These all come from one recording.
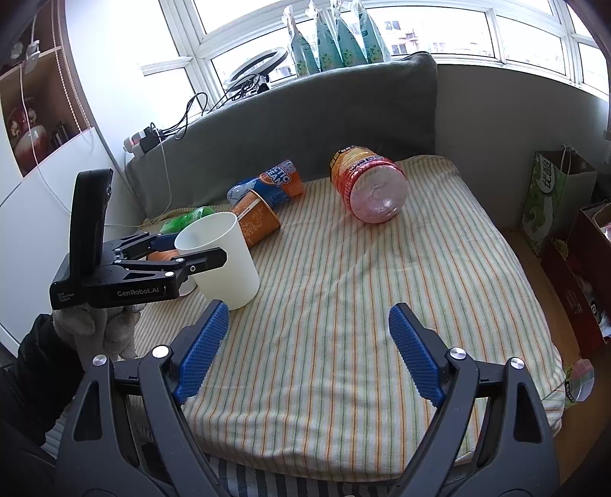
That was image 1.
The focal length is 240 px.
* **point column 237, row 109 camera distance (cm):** 40.9
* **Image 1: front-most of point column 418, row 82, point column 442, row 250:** point column 442, row 250
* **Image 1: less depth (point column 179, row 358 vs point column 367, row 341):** point column 179, row 358
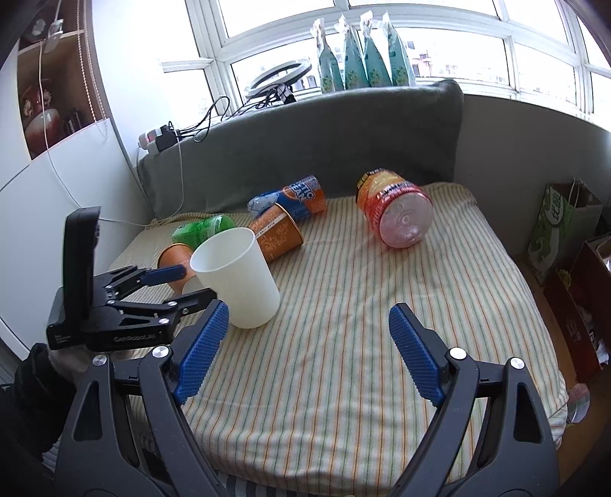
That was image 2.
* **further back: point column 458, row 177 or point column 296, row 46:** point column 296, row 46
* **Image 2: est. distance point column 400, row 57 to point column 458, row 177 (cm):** 32.3
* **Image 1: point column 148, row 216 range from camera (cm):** 63.4
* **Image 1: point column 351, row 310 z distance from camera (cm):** 21.6
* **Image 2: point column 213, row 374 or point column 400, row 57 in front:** point column 213, row 374
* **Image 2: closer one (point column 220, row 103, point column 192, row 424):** point column 192, row 424
